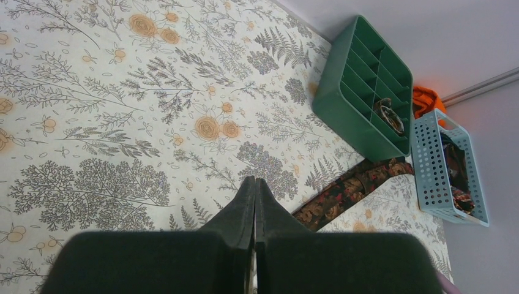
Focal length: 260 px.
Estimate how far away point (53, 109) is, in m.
0.297
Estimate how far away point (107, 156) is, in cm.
31.3
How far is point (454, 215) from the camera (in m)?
0.666
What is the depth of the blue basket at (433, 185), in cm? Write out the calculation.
True span ≈ 30.6 cm
Edge pixels: (432, 112), (456, 222)
Span in pixels = √((456 - 432)² + (222 - 112)²) = 113 px
Depth = focal length · true span / span in pixels = 260 · 30.6 / 113 = 70.4 cm
